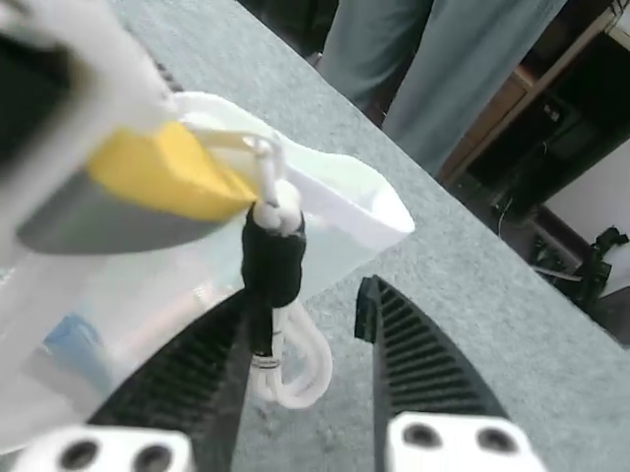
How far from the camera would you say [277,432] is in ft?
1.024

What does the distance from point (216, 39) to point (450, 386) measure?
49.4 cm

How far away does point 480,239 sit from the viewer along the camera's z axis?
0.448m

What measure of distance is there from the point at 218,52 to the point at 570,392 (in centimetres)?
47.8

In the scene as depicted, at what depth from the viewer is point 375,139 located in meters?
0.490

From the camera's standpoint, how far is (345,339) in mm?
367

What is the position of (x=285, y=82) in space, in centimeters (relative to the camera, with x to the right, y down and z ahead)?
(-4.1, -17.2, 49.4)

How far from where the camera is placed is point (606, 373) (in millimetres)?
410

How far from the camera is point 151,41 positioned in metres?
0.464

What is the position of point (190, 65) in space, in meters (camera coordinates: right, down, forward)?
(-0.137, -0.177, 0.461)

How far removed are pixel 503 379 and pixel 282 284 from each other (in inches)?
12.21

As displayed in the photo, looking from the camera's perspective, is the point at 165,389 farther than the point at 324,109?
No

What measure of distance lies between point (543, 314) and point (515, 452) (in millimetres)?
389

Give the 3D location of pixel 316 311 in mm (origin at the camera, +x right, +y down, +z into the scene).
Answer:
(-5, 63, 371)

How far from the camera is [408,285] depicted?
38.7 cm

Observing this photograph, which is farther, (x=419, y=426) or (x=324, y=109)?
(x=324, y=109)

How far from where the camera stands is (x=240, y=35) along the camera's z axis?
51.4cm

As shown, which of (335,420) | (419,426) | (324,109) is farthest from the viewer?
(324,109)

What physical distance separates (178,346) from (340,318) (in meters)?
0.279

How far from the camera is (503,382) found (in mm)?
365

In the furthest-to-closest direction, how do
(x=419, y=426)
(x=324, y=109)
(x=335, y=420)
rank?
(x=324, y=109)
(x=335, y=420)
(x=419, y=426)

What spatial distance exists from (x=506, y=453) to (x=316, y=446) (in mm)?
265

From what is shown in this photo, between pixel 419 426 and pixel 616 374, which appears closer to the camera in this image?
pixel 419 426
